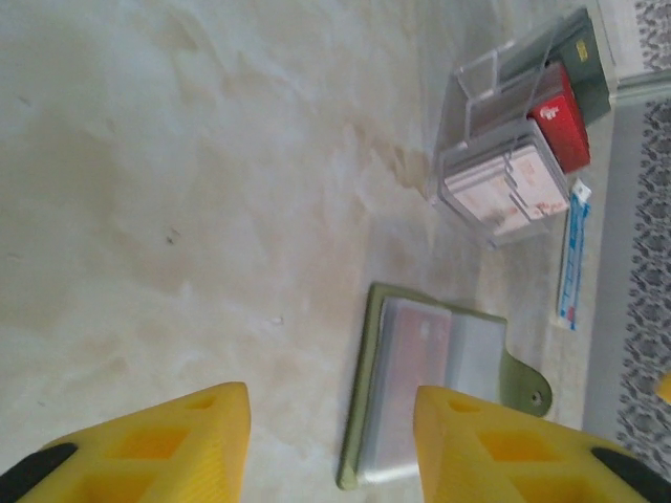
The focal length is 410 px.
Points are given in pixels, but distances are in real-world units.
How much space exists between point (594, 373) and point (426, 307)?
0.64m

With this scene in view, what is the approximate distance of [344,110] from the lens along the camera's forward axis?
197mm

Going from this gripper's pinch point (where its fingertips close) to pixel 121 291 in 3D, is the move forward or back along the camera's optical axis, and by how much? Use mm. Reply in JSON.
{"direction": "forward", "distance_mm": 32}

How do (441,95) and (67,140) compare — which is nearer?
(67,140)

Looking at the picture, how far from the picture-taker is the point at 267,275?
6.62 inches

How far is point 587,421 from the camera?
696 mm

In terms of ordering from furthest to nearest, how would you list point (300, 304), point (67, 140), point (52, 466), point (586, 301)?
point (586, 301)
point (300, 304)
point (67, 140)
point (52, 466)

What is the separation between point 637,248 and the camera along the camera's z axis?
71.3 centimetres

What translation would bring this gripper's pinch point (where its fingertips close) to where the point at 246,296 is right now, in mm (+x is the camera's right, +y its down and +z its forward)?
(-33, -18, 67)

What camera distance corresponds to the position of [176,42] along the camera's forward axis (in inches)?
5.32

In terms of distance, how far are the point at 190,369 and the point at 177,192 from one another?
62mm

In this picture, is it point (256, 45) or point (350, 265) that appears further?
point (350, 265)

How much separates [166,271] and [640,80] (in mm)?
938

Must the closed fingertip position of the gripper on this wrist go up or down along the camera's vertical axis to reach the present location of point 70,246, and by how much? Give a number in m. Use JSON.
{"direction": "up", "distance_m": 0.037}

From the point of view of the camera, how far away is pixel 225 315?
0.505 feet

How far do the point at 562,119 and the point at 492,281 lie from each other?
141 millimetres

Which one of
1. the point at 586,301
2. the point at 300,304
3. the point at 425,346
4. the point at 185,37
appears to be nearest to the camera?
the point at 185,37

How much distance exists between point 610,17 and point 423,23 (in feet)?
1.97

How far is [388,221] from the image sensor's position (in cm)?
22.8

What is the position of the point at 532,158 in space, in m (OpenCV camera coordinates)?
(0.118, -0.056, 0.237)

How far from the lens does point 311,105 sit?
0.18 meters

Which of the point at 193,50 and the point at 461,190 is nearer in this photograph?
the point at 193,50

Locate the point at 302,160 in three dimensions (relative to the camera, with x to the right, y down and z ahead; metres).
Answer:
(-0.011, -0.041, 0.179)

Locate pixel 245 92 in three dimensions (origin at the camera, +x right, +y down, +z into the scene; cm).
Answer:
(-3.1, -6.2, 15.6)

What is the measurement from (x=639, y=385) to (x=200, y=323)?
78.2 centimetres

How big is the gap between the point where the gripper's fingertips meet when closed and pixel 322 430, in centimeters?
11.4

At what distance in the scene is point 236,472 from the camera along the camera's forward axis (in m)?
0.08
